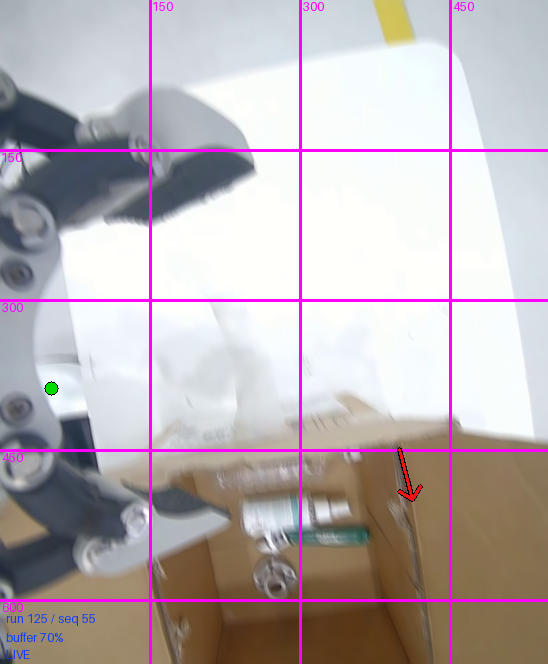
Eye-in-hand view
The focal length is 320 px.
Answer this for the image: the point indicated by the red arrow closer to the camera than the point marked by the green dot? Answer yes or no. yes
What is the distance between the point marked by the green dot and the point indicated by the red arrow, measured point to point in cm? 79.5
